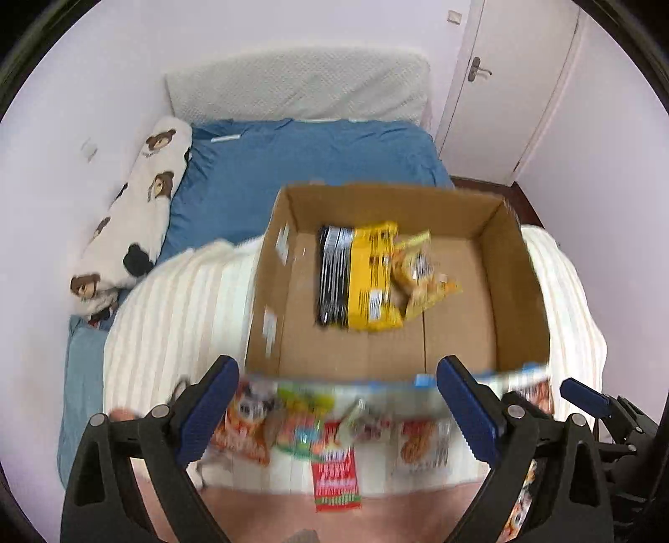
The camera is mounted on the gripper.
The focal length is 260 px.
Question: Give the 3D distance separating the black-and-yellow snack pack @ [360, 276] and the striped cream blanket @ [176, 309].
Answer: 28.4 centimeters.

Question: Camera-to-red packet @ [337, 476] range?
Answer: 26.0 centimeters.

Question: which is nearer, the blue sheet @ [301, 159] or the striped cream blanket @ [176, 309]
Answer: The striped cream blanket.

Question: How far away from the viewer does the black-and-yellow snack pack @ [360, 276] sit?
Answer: 34.2 centimeters.

